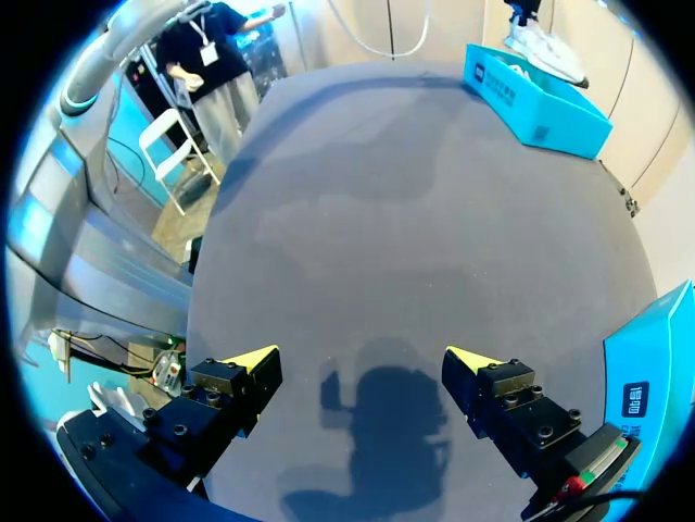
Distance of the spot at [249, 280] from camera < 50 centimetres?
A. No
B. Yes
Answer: B
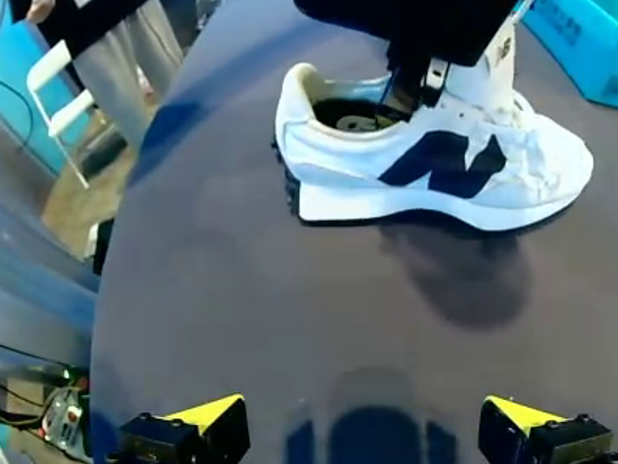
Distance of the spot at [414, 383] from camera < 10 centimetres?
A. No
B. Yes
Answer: A
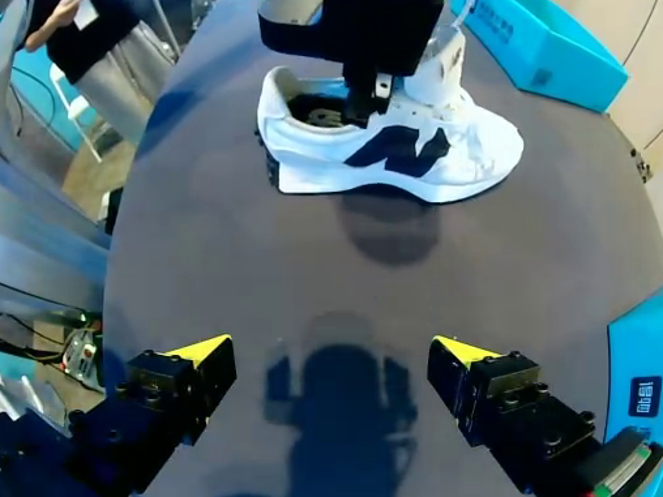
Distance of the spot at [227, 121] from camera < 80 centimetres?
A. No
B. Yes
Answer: B
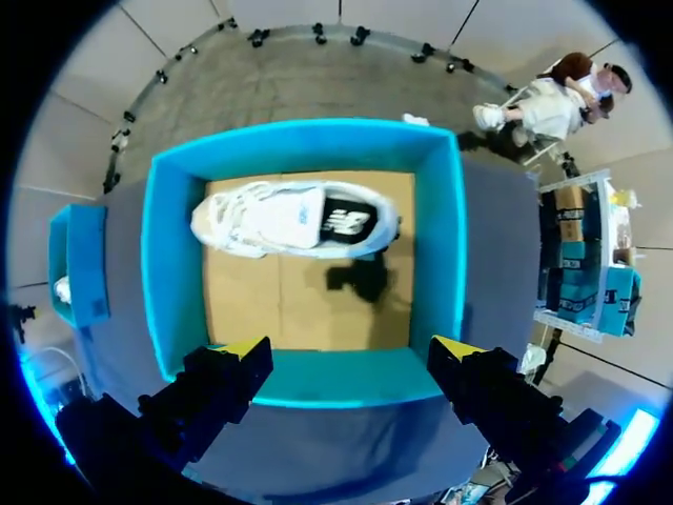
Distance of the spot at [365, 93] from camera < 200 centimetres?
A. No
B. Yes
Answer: B
